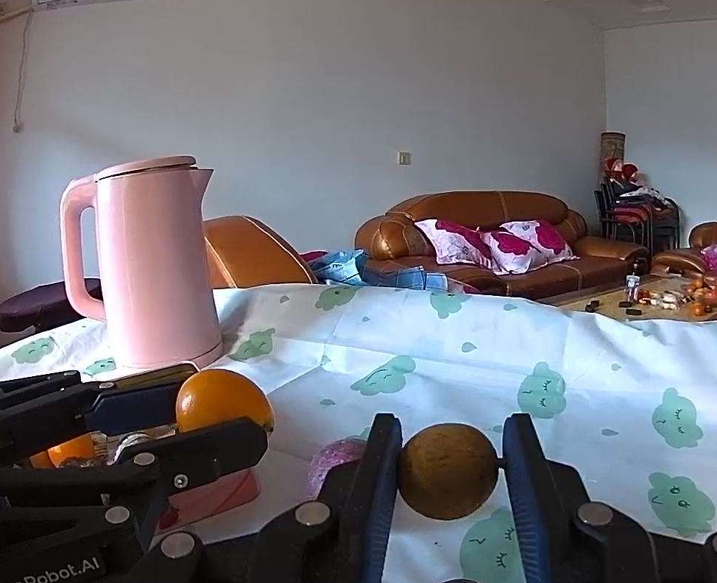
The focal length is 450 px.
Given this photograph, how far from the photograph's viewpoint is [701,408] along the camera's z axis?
0.285 meters

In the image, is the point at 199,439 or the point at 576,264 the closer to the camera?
the point at 199,439

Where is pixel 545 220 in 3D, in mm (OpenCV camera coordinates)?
(1446, -571, 3290)

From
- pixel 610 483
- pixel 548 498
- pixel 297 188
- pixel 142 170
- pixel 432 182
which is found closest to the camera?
pixel 548 498

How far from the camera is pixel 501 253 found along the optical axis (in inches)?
104.16

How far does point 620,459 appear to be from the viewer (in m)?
0.260

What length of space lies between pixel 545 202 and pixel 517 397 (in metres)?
3.429

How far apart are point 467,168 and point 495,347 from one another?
3.117 m

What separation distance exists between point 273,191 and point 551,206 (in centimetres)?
221.0

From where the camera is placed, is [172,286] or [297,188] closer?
[172,286]

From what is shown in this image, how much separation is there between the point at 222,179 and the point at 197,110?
446 mm

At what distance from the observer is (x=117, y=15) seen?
1.992 meters

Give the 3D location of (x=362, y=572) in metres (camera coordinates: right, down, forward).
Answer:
(-0.001, 0.048, 0.068)

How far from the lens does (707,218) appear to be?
316.0 centimetres

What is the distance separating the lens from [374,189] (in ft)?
9.751

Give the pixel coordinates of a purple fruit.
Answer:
(333, 463)

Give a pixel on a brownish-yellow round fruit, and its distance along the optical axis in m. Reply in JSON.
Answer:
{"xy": [447, 470], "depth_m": 0.104}

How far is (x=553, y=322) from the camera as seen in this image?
0.399 meters

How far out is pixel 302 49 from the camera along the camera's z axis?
100.61 inches
